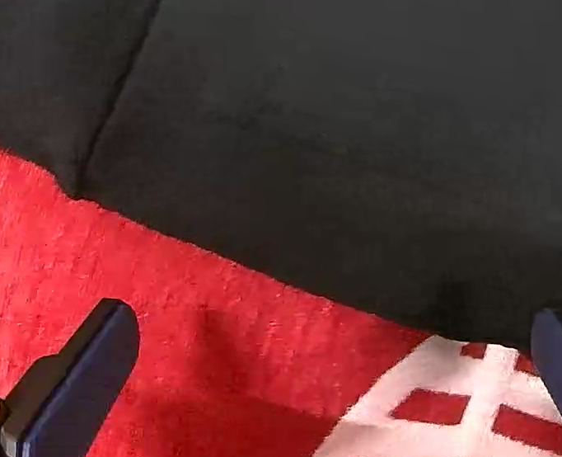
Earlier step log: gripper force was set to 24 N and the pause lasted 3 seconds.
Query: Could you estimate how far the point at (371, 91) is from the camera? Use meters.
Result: About 0.139 m.
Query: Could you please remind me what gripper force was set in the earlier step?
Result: It was 24 N.
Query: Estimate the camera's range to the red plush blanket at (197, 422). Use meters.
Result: Its depth is about 0.150 m.
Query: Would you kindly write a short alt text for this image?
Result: Dark fabric lies next to a red textile with a white pattern, seen between two gripper fingers.
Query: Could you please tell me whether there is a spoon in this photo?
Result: No, there is no spoon in view.
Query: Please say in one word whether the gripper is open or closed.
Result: Open
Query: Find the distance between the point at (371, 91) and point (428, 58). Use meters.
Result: My estimate is 0.022 m.
